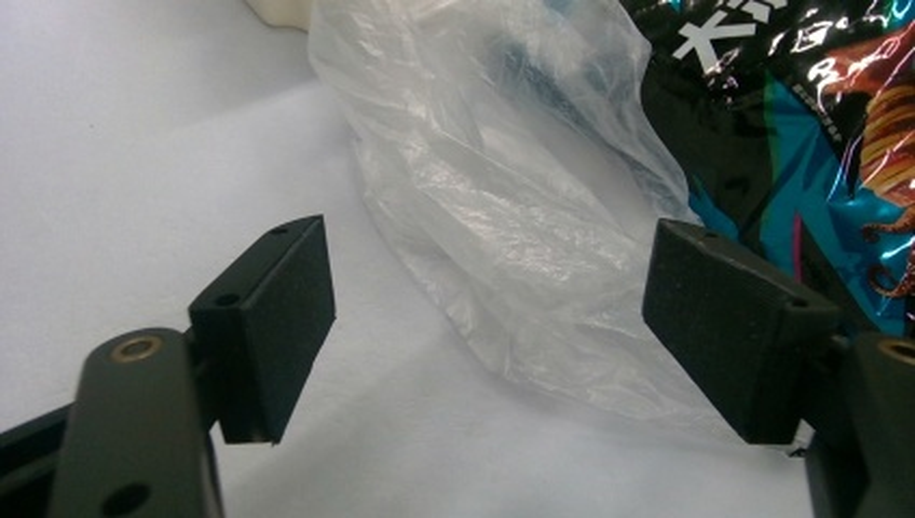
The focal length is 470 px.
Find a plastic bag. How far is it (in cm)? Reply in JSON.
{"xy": [523, 173], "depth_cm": 18.3}
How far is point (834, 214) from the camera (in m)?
0.143
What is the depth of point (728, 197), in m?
0.170
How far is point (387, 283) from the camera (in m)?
0.164
